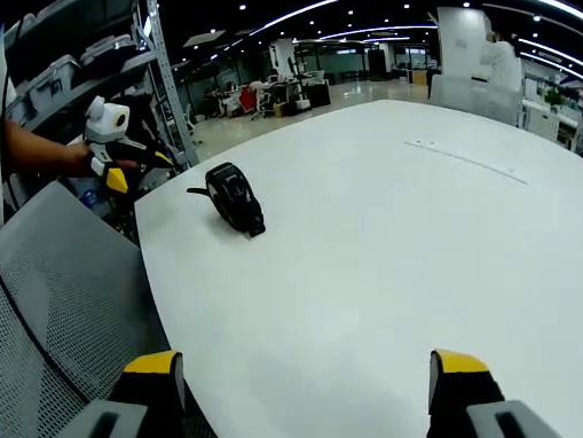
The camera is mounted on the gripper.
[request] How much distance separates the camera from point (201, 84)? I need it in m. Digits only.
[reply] 5.420
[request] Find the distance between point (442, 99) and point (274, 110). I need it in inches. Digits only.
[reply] 156.1
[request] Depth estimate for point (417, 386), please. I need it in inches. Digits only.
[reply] 5.1
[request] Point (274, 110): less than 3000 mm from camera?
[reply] no
